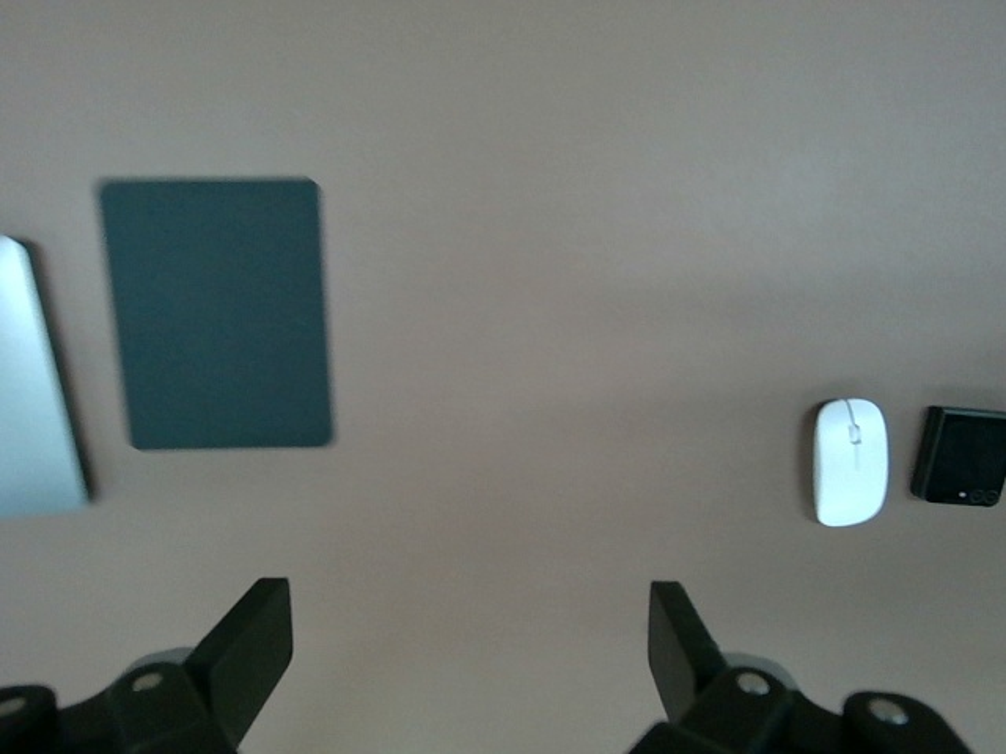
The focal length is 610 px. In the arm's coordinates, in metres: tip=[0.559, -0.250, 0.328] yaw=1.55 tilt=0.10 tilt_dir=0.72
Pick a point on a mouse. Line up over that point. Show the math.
Mouse: at (851, 432)
Where the gripper would land: (468, 396)
Offset right in the image ≈ 0.311 m
Offset up in the image ≈ -0.035 m
Image right, in the arm's axes = (cos(yaw), sin(yaw)) = (cos(1.55), sin(1.55)) = (0.021, 1.000)
Image up, in the arm's axes = (-sin(yaw), cos(yaw)) = (-1.000, 0.021)
Move = offset right × image right + offset up × image up = 0.311 × (0.021, 1.000) + (-0.035) × (-1.000, 0.021) = (0.042, 0.310) m
Goal = tip + move = (0.559, -0.250) + (0.042, 0.310) = (0.601, 0.060) m
Length of the move = √(0.042² + 0.310²) = 0.313 m
Lined up to begin with (within 0.02 m)? 0.313 ≥ 0.02, so no
